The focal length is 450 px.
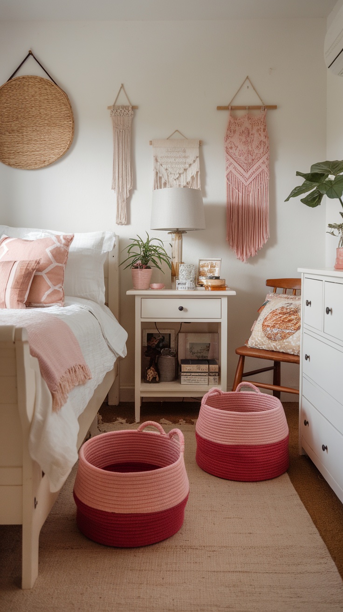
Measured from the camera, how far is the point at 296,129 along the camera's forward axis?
2.80 meters

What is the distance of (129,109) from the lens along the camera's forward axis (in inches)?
110

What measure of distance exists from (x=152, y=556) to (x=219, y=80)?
2616 mm

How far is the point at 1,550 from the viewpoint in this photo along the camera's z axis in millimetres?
1286

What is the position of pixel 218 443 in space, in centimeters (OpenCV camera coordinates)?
(18, 54, 175)

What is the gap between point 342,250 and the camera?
183 cm

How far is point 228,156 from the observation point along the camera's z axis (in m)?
2.79

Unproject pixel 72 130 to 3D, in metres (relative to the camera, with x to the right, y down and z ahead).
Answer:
(-0.62, -1.09, 2.79)

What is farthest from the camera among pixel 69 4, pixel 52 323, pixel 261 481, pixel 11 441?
pixel 69 4

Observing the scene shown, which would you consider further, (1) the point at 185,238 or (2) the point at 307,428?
(1) the point at 185,238

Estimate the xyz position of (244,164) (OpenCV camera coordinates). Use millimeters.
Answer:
(453, -876, 2797)

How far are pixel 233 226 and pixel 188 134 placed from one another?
2.09ft

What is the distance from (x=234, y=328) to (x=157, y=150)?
121 cm

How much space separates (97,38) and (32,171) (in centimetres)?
91

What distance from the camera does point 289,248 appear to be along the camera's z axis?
285cm

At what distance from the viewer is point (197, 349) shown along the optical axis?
2787mm

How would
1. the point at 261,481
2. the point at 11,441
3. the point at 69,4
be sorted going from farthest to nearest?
the point at 69,4, the point at 261,481, the point at 11,441

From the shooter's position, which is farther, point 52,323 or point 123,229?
point 123,229

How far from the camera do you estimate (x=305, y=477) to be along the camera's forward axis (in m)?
1.80

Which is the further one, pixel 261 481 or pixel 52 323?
pixel 261 481

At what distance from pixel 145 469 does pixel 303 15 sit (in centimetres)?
273

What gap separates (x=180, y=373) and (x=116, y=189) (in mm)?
1204

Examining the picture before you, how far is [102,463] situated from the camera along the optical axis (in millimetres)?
1629
